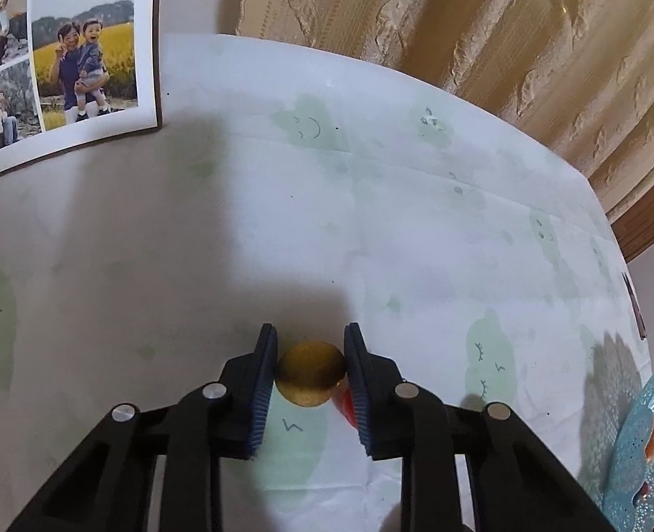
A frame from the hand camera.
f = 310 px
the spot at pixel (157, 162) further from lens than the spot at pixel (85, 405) yes
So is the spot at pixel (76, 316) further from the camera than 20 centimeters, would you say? no
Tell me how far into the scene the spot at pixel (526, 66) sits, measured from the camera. 36.9 centimeters
